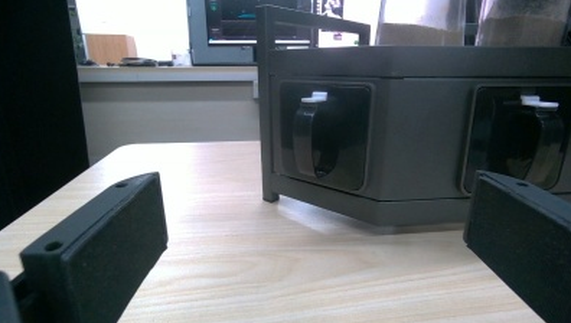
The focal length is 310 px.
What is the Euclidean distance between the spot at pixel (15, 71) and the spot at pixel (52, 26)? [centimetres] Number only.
21.2

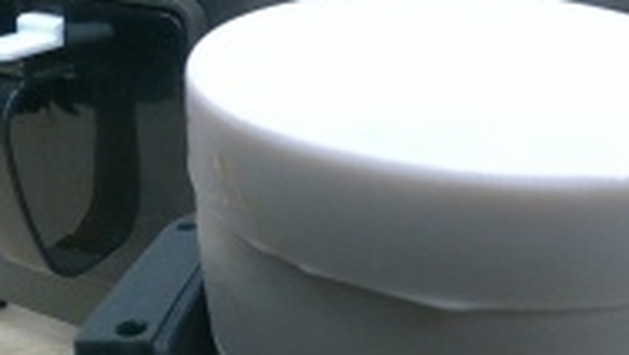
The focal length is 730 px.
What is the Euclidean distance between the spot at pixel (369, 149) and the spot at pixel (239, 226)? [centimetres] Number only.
1.6

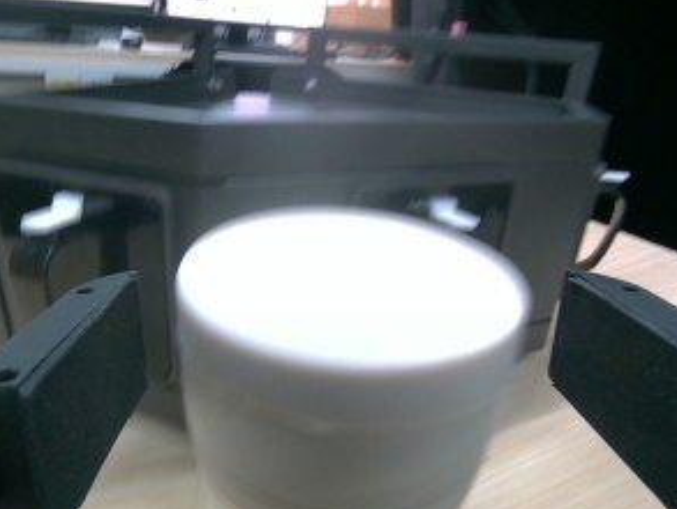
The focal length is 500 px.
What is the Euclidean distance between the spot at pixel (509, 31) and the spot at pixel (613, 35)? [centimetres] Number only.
29.5

